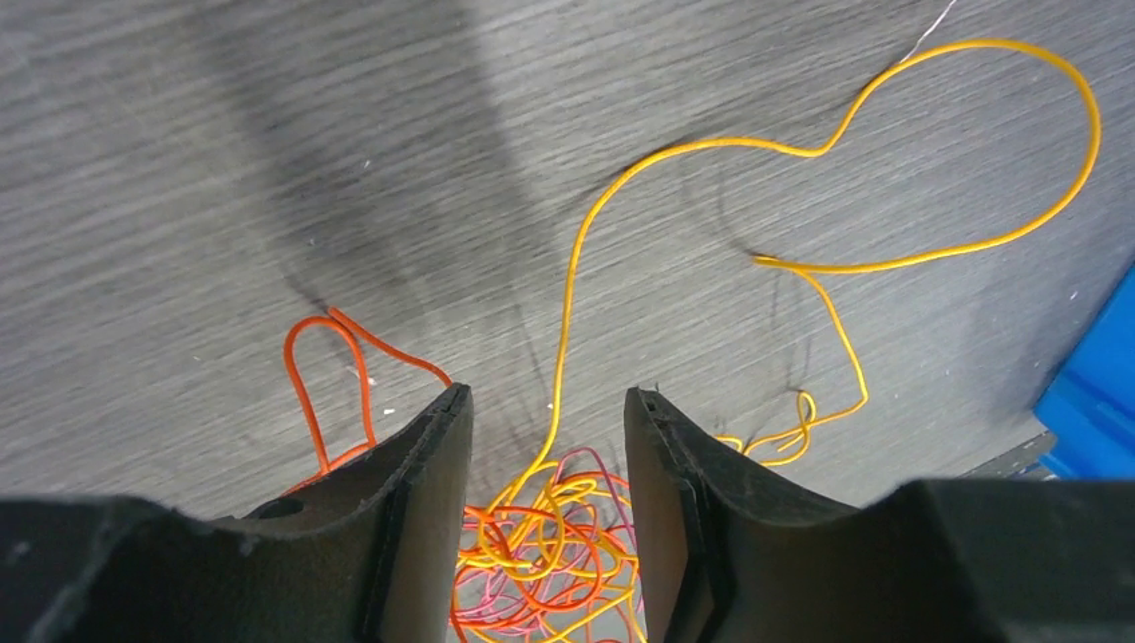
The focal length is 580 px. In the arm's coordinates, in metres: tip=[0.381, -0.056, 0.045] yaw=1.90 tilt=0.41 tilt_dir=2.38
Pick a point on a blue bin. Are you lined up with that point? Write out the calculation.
Blue bin: pixel (1086, 407)
Where the gripper would land: (516, 320)
Offset right in the picture ~ 0.360 m
Offset up in the picture ~ -0.158 m
Picture right, in the arm's axes = (cos(yaw), sin(yaw)) = (cos(1.90), sin(1.90)) = (-0.323, 0.946)
Picture up, in the arm's axes = (-sin(yaw), cos(yaw)) = (-0.946, -0.323)
Move = offset right * picture right + offset up * picture up = 0.360 * (-0.323, 0.946) + (-0.158) * (-0.946, -0.323) = (0.033, 0.392) m
Target = tip + move = (0.381, -0.056) + (0.033, 0.392) = (0.414, 0.336) m
Distance to move = sqrt(0.033**2 + 0.392**2) = 0.393 m
Lined up (within 0.02 m)? 0.393 >= 0.02, so no
